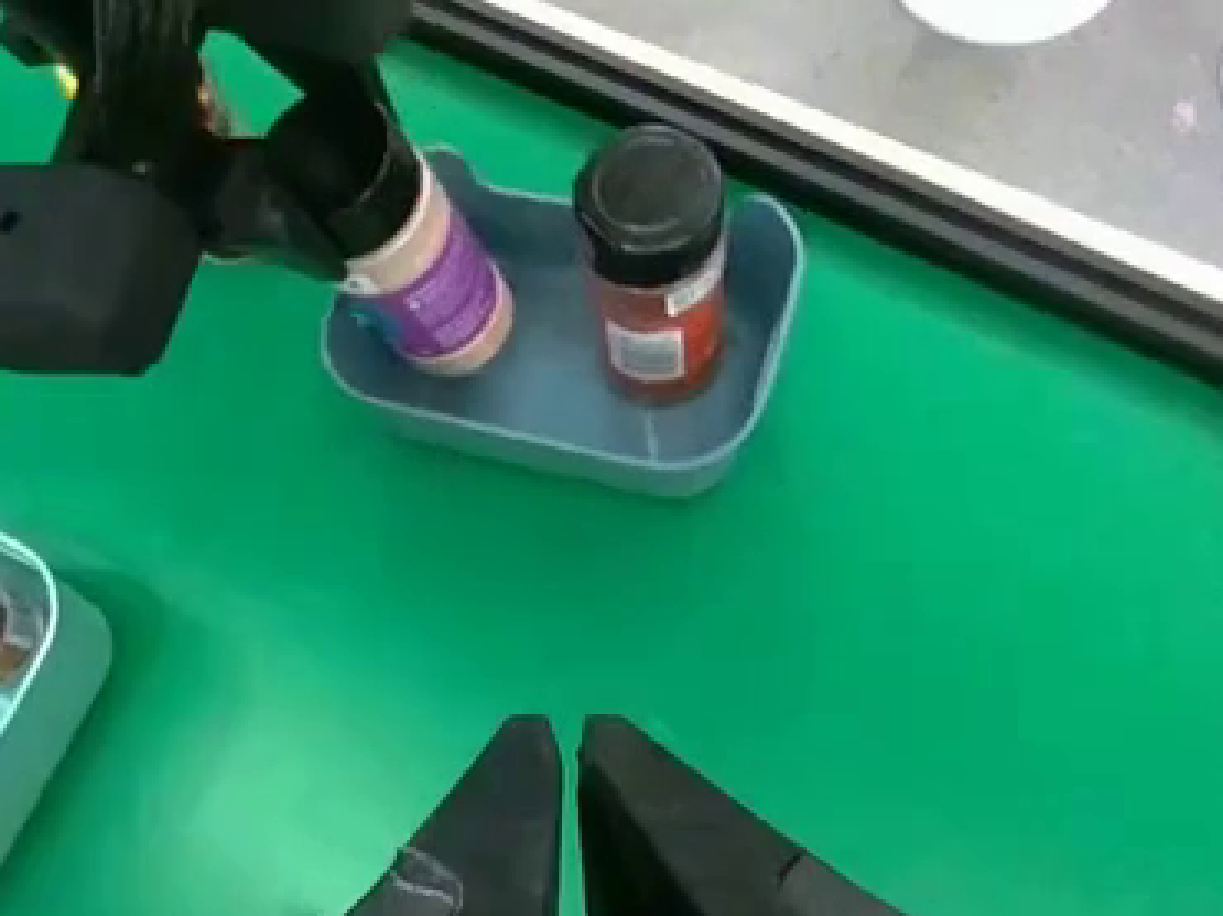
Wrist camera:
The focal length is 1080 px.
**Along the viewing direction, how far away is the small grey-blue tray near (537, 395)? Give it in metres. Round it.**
0.42 metres.

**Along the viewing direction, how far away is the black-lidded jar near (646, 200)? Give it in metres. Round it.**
0.31 metres.

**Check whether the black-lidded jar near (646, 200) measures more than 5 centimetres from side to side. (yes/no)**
No.

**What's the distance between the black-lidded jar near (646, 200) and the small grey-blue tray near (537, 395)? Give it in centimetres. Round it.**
11 centimetres.

